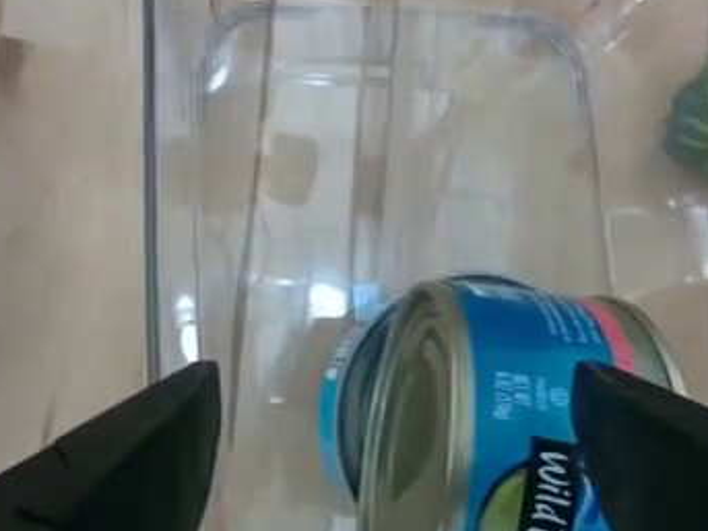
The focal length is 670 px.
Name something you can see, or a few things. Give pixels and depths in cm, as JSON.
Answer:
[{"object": "tuna can", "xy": [490, 459], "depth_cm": 11.3}]

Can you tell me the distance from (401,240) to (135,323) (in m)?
0.092

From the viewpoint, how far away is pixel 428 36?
24.6cm

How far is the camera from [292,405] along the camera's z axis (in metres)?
0.217

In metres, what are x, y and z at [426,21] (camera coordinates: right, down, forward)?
(0.026, -0.090, 0.246)

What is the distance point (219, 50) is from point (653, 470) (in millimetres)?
193

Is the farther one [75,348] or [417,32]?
[417,32]

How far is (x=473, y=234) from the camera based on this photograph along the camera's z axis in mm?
239

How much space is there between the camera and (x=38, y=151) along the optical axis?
21.0 centimetres

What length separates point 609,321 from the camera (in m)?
0.136

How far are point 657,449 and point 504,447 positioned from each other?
33 mm

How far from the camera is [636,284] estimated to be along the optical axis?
251 millimetres

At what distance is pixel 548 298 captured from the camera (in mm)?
142

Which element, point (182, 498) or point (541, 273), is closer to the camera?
point (182, 498)

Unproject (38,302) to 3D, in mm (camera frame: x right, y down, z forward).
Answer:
(-98, 11, 204)

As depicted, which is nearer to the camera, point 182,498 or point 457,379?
point 182,498

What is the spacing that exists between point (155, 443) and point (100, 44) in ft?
0.592

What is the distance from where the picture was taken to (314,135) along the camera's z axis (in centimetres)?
23.1
